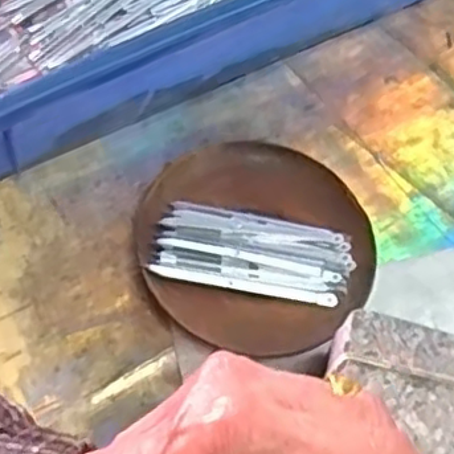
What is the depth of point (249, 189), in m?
0.378
